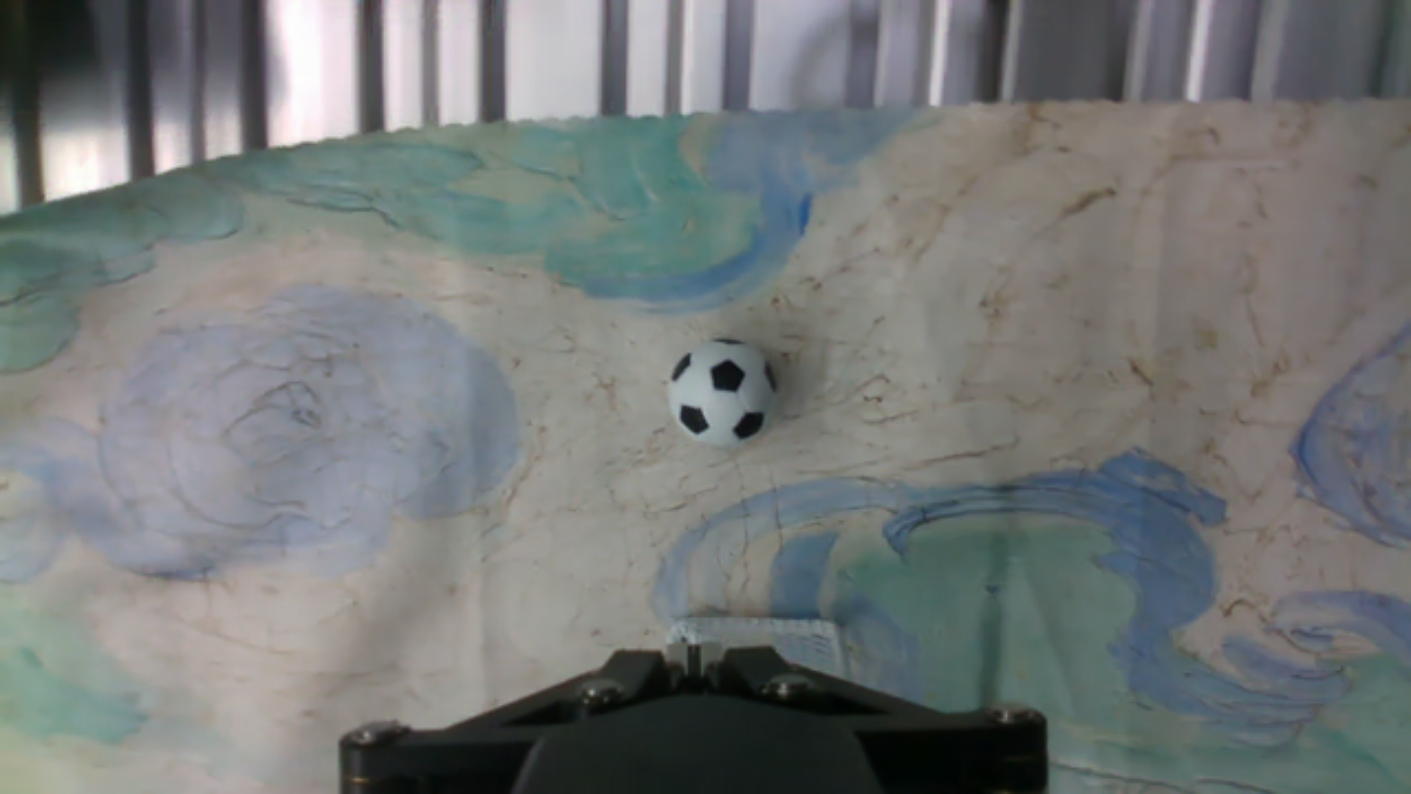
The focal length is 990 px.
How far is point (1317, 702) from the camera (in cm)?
34.1
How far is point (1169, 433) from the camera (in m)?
0.327
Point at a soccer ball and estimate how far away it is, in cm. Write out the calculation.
Pixel: (722, 389)
Opposite edges: (671, 376), (770, 406)
Size in pixels = sqrt((770 - 671)^2 + (406 - 376)^2) = 103 px
True size ≈ 3.2 cm
Distance from the camera = focal length * true size / size in pixels = 990 * 3.2 / 103 = 30.8 cm
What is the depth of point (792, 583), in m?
0.343
